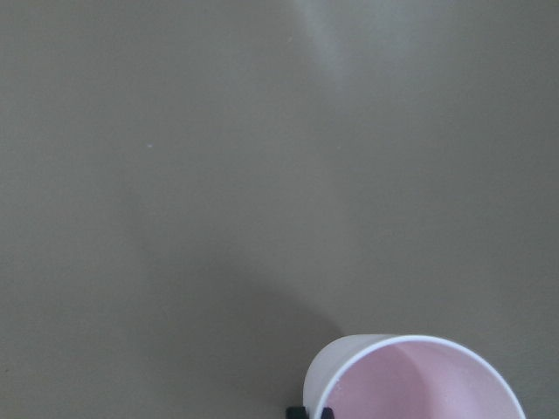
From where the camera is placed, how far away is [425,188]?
262mm

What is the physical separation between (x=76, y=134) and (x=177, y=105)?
64 millimetres

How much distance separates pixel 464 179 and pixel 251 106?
0.146 m

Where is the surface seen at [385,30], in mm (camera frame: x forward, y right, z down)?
(281, 73, -126)

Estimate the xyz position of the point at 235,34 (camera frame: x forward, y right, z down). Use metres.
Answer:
(0.270, -0.030, -0.118)

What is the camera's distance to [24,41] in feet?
0.842

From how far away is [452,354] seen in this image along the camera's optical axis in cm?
20.0

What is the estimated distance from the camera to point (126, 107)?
0.254m

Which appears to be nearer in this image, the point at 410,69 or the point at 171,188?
the point at 171,188

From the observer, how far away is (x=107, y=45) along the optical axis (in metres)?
0.261

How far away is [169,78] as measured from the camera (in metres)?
0.261

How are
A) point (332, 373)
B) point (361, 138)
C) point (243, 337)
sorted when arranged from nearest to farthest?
point (332, 373) → point (243, 337) → point (361, 138)

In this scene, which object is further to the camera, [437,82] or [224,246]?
[437,82]

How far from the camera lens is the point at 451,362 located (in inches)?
7.91

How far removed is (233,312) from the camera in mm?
237

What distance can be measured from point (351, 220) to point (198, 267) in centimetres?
9.8

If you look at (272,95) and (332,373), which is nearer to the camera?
(332,373)

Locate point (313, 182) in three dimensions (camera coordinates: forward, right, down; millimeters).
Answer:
(256, 21, -19)

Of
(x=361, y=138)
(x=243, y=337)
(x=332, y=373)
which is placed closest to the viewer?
(x=332, y=373)

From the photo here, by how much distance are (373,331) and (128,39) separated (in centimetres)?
24.0

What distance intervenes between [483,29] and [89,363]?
337mm

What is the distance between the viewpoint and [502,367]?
0.245 meters

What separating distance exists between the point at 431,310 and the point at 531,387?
0.248 ft
